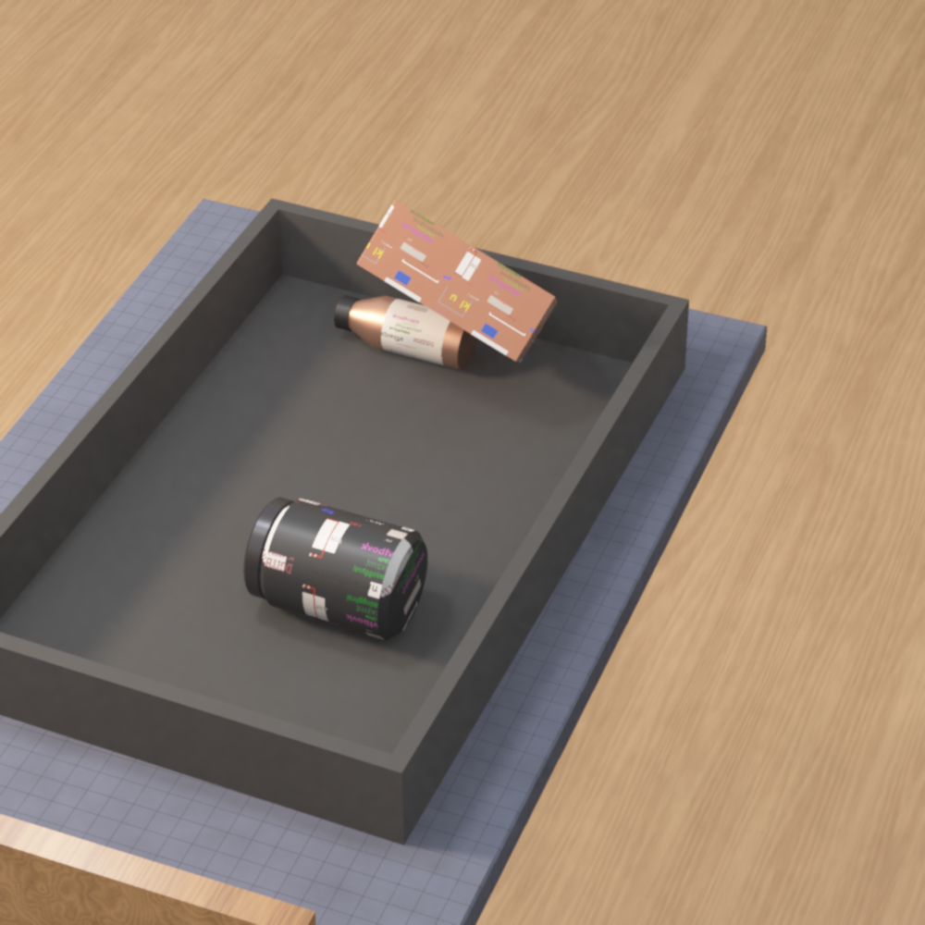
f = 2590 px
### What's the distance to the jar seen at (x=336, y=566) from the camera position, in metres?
From the lens, the jar seen at (x=336, y=566) is about 1.96 metres away.

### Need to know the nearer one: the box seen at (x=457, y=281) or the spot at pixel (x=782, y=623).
Of the box seen at (x=457, y=281) and the spot at pixel (x=782, y=623), the one in front from the camera's view is the box seen at (x=457, y=281).

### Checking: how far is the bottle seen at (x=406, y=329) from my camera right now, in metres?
Measured from the camera, the bottle seen at (x=406, y=329) is 2.25 metres away.

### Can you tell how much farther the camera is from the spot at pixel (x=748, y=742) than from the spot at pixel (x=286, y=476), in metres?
Compared with the spot at pixel (x=286, y=476), the spot at pixel (x=748, y=742) is farther from the lens by 1.02 metres.

